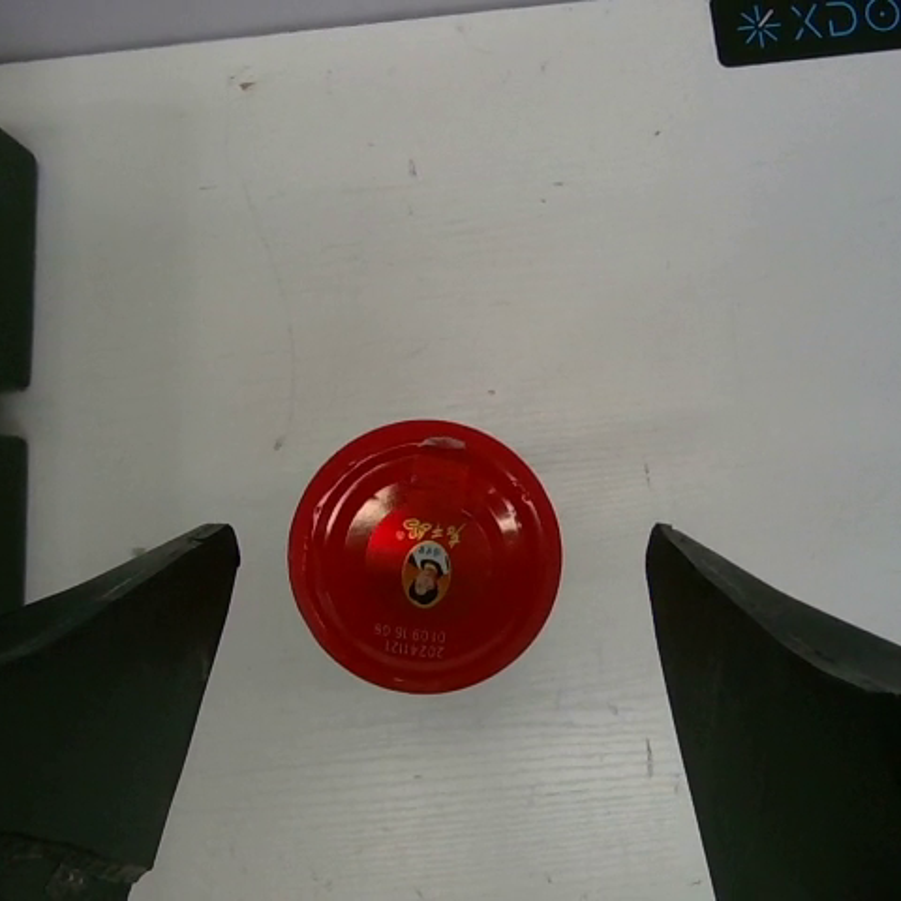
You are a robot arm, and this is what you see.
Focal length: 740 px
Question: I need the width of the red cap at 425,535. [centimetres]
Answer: 6.4

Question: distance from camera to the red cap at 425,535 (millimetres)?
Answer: 174

